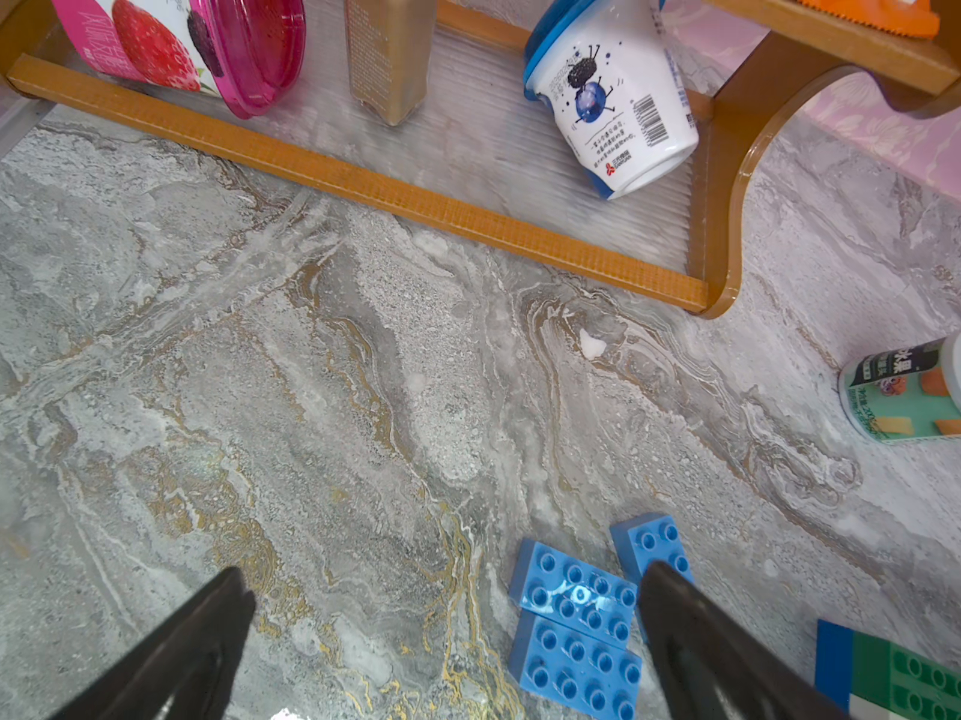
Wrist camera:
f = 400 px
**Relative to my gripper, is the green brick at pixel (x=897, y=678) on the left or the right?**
Right.

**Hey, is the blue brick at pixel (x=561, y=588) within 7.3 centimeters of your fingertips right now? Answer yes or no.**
No.

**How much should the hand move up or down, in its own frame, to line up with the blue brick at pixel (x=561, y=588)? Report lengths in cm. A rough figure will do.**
11 centimeters down.

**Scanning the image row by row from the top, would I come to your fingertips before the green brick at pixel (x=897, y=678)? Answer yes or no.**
Yes.

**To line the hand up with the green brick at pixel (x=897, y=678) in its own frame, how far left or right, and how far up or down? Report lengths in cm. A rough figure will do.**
24 centimeters right and 16 centimeters down.

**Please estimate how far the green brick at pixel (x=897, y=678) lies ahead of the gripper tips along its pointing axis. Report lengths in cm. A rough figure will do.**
6 centimeters.

